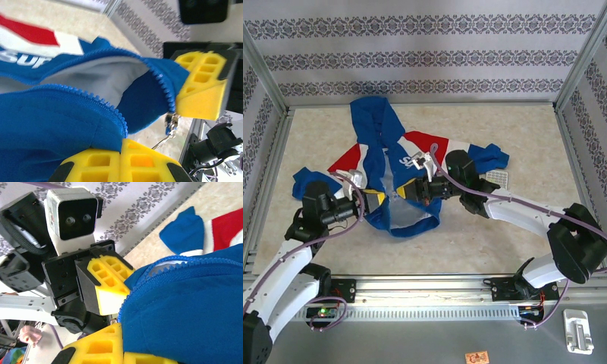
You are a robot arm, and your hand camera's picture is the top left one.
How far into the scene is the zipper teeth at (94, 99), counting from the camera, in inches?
The depth is 3.1 in.
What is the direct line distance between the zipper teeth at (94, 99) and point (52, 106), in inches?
0.9 in
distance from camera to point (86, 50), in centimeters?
The depth is 47.0 cm.
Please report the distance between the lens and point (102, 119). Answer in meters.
I'd say 0.077 m.
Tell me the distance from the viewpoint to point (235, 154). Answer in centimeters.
Approximately 39.0 cm.
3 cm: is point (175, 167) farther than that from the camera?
yes
